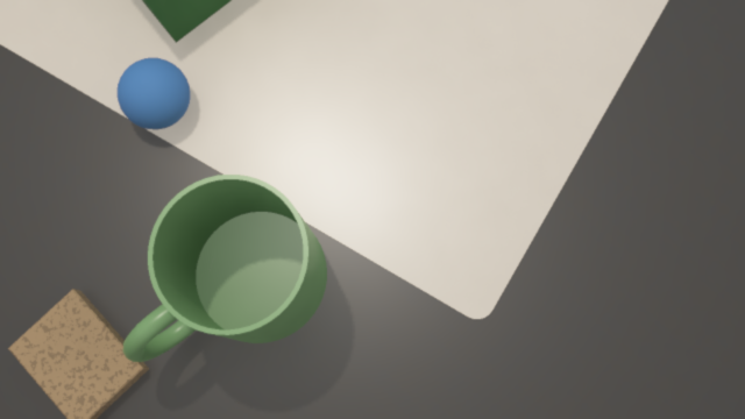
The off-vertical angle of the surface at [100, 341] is 90 degrees.
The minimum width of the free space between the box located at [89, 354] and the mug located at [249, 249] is 18 mm.
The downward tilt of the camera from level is 78 degrees.
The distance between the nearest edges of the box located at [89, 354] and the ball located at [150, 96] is 96 mm.
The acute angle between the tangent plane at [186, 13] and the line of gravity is 0 degrees.
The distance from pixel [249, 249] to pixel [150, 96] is 99 mm.
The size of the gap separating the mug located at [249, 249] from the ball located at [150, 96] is 58 mm.
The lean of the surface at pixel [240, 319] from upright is 90 degrees.
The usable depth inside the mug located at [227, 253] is 81 mm.
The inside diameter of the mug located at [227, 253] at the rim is 71 mm.
